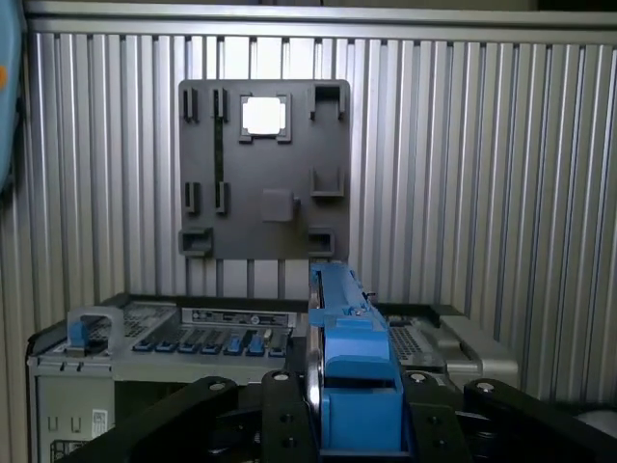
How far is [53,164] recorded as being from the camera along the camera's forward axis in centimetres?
46.7

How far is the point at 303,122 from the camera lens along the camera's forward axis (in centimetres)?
45.3

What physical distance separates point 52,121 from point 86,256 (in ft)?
0.564

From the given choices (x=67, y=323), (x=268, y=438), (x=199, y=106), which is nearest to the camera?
(x=268, y=438)

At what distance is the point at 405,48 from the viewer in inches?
17.82

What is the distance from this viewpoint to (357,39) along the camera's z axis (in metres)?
0.455

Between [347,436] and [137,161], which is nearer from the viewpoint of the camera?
[347,436]

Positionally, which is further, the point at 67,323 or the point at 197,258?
the point at 197,258

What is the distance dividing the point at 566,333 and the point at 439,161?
27.8cm

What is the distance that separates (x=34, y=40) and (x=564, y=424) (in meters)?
0.606

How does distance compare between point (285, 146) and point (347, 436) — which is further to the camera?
point (285, 146)

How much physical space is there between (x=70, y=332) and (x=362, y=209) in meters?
0.328

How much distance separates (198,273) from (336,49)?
0.325 m

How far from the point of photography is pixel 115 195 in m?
0.470

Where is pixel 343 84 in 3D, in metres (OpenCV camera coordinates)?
(0.039, -0.177, 0.445)

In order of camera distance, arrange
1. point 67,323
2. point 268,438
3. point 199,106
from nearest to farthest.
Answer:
point 268,438 → point 67,323 → point 199,106

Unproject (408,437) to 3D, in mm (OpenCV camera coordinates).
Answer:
(22, 45, 83)

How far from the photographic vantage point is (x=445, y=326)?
1.317ft

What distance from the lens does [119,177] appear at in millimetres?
468

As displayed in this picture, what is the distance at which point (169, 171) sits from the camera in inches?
18.38

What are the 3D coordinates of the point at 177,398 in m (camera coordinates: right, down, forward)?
(-0.032, 0.039, 0.089)

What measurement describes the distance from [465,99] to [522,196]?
14.0 cm

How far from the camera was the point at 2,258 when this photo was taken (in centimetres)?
47.7
